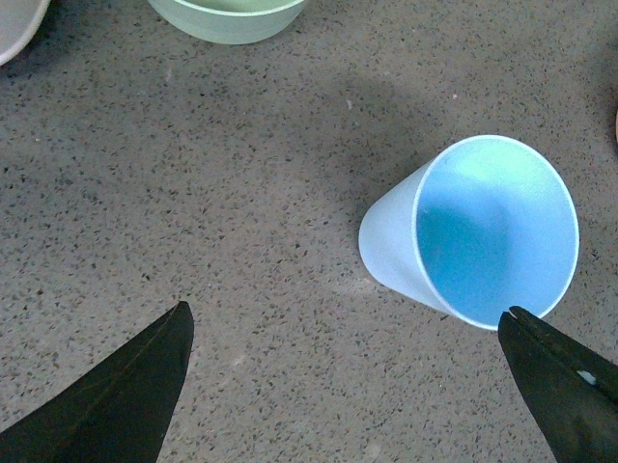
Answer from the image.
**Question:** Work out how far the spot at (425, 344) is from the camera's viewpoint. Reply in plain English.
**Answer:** The camera is separated from the spot at (425, 344) by 23 centimetres.

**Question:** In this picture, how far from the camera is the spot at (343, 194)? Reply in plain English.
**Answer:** The scene depth at the spot at (343, 194) is 22 centimetres.

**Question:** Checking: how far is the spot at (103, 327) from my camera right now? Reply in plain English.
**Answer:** In this image, the depth of the spot at (103, 327) is roughly 19 centimetres.

